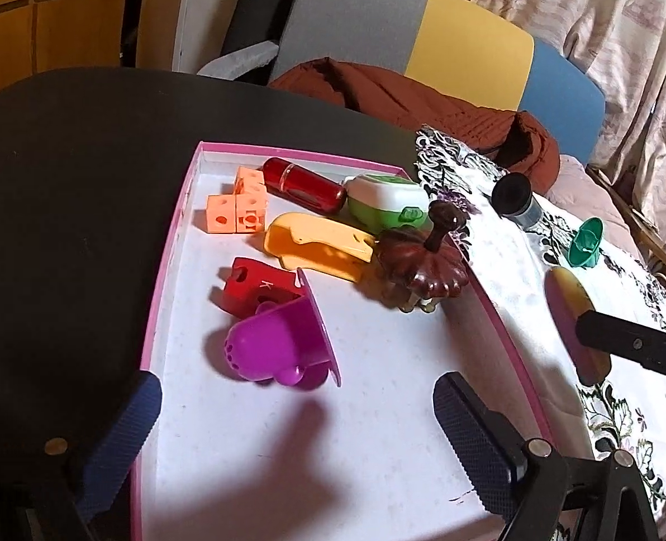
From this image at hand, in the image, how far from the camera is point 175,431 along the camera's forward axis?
0.126m

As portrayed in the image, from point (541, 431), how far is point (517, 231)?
0.948 ft

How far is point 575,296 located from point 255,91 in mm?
480

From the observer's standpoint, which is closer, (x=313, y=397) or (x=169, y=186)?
(x=313, y=397)

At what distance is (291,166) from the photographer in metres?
0.268

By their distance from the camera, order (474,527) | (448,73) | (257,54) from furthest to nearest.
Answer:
1. (448,73)
2. (257,54)
3. (474,527)

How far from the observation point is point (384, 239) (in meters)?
0.220

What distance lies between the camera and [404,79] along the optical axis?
796 mm

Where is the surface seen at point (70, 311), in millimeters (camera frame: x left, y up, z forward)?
(146, -23, 150)

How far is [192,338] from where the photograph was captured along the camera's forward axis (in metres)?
0.162

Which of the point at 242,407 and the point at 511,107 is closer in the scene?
the point at 242,407

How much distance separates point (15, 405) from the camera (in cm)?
10.4

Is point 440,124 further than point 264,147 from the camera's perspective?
Yes

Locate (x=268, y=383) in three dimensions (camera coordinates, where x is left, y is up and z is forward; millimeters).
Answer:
(31, -55, 158)

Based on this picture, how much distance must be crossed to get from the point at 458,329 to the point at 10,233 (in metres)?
0.328

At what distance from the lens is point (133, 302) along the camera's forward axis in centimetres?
16.9

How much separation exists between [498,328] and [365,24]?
978 mm

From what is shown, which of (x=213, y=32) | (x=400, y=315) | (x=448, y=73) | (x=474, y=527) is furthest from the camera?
(x=213, y=32)

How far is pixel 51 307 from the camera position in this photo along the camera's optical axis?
0.481 feet

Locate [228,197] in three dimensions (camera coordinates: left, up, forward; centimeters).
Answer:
(7.0, 5.0, 22.2)

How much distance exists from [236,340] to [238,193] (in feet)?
0.428

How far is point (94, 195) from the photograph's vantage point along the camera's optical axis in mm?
216

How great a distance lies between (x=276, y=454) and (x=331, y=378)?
5.0 cm
